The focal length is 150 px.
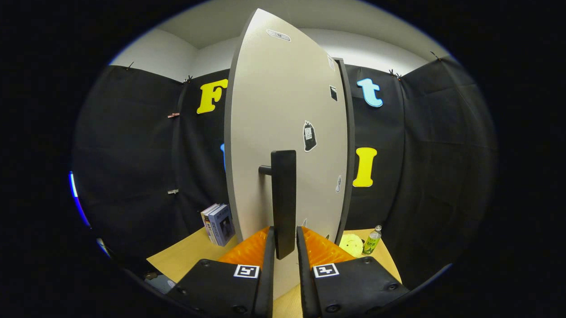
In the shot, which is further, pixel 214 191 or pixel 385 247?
pixel 214 191

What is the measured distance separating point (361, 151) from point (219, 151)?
2.957 ft

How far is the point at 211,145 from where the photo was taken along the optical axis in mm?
895

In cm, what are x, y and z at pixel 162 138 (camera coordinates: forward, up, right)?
(80.9, 18.2, -89.2)

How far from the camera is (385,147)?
796mm

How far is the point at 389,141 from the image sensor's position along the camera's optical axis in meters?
0.784

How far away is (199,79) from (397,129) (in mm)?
1513

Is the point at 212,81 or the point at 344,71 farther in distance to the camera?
the point at 212,81

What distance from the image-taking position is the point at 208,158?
904 millimetres

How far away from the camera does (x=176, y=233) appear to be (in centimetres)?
80.5

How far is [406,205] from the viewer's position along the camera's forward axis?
2.209ft

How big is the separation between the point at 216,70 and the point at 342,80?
3.377 ft

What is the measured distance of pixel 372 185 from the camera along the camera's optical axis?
837 millimetres

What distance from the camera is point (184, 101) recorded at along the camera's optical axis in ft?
2.949

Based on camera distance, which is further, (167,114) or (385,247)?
(167,114)

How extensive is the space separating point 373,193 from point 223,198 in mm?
1018

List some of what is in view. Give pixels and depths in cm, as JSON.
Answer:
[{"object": "table", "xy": [184, 256], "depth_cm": 43.1}, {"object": "bottle", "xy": [372, 240], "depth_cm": 43.9}]

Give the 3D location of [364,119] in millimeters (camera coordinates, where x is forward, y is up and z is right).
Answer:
(811, 299, 519)
